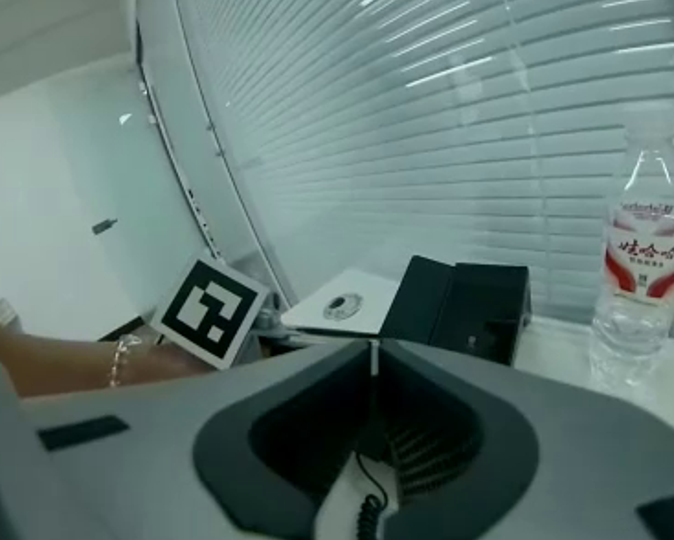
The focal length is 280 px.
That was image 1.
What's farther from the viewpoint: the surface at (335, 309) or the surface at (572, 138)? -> the surface at (335, 309)
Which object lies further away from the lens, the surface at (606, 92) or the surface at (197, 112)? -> the surface at (197, 112)
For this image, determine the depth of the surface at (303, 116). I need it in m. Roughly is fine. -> 0.46 m
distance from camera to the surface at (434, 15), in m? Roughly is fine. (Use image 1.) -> 0.20 m
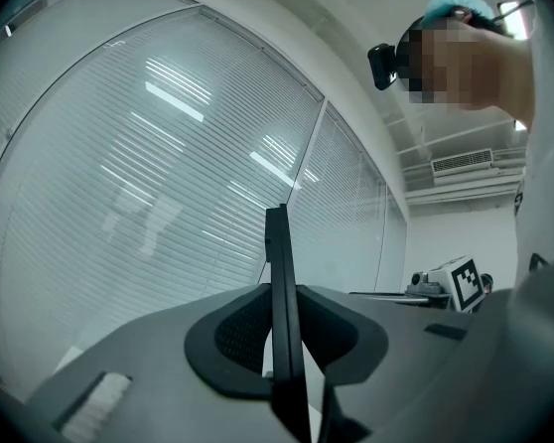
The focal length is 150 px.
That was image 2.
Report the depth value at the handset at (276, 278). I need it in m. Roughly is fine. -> 0.10 m
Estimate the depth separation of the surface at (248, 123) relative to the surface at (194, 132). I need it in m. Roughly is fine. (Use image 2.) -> 0.12 m
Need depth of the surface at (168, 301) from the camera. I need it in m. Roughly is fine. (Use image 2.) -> 0.37 m
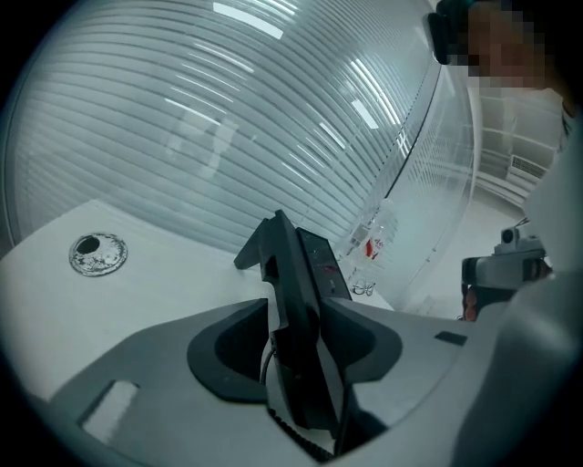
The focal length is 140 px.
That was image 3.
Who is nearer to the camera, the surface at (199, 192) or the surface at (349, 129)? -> the surface at (199, 192)
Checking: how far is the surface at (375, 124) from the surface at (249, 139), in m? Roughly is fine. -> 0.30 m
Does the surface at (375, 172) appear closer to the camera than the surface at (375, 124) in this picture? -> no
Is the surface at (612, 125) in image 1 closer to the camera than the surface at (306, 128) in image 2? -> yes
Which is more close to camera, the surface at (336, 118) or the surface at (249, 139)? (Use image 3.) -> the surface at (249, 139)
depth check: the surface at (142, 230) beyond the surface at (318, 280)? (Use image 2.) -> no
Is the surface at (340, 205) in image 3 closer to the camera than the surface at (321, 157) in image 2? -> yes
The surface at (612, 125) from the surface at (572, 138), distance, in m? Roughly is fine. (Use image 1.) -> 0.04 m
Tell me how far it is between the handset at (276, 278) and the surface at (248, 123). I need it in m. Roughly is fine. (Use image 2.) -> 0.63 m
